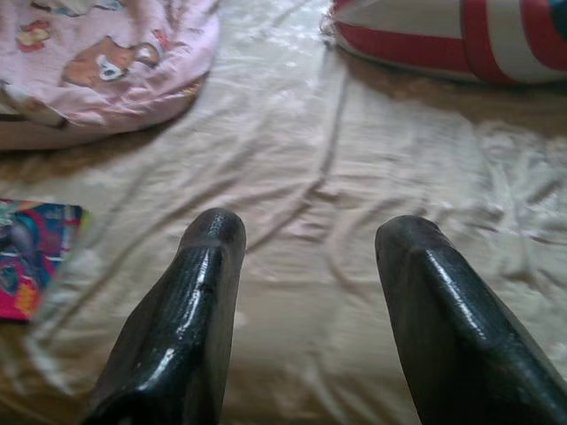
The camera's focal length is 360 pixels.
Q1. How far off is the spot at 461,89 from the spot at 274,392 (centimetres)? Return JSON.
A1. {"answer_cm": 70.3}

Q2. How far does the spot at 319,96 lie from the point of view of this shot (centimetres)? Return JSON.
A2. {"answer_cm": 68.6}

Q3. What's the range from the camera to the spot at 461,89 (centimetres)? Return JSON.
A3. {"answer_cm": 74.7}

Q4. Which of the spot at 274,392 and the spot at 203,38 is at the greater distance from the camera? Return JSON.
A4. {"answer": "spot at 203,38"}

Q5. the depth at the spot at 277,412 (centimetres)? Return JSON.
A5. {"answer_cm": 35.7}

Q6. How much is the distance from the spot at 203,38 to the spot at 319,96 (centimetres)? Return JSON.
A6. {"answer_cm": 27.1}

Q7. How far does the camera sit from the spot at 153,266 (centimetres)? Return JSON.
A7. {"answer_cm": 41.6}

